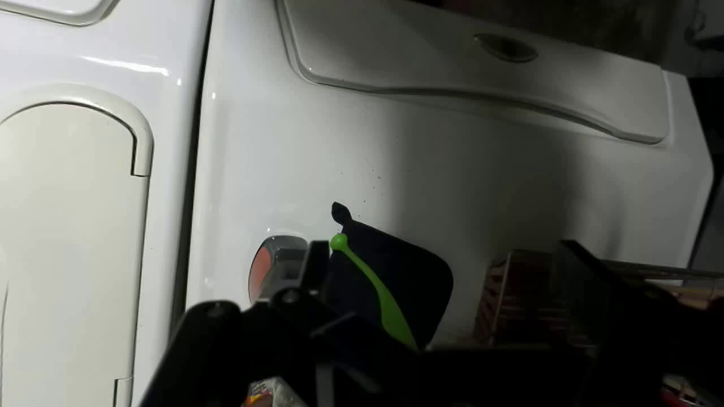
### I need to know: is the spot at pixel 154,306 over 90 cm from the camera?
nope

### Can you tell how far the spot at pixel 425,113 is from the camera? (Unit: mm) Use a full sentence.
The estimated depth of the spot at pixel 425,113 from the camera is 465 mm.

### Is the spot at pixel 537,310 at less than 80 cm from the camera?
yep

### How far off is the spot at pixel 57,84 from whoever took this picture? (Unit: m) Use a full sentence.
The spot at pixel 57,84 lies at roughly 0.35 m from the camera.

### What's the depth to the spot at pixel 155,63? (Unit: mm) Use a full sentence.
Relative to the camera, the spot at pixel 155,63 sits at a depth of 370 mm.

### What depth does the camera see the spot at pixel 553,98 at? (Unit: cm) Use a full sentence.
The spot at pixel 553,98 appears at a camera distance of 52 cm.

